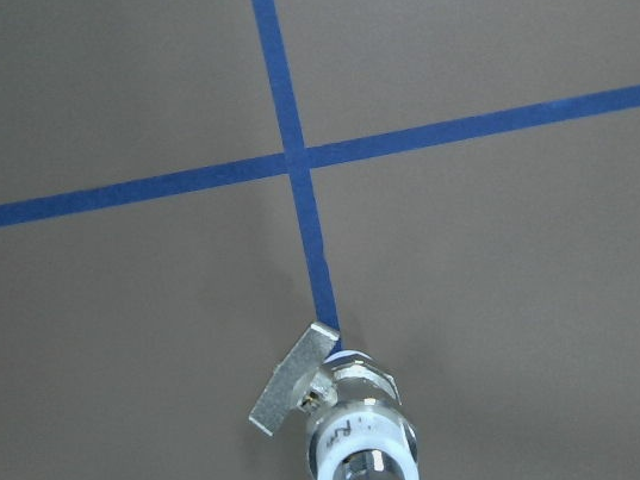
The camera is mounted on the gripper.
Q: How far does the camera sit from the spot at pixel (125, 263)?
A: around 26.0 cm
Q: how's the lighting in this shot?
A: It's fairly dim and even, but bright enough to make things out.
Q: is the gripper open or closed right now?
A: Can't tell, no gripper fingers are clearly visible in the photo.
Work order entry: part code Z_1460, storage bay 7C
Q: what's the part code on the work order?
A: Z_1460
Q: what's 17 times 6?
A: 102
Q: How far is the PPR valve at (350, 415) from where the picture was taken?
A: around 19.1 cm
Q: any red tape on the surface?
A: No, there's no red tape on it.
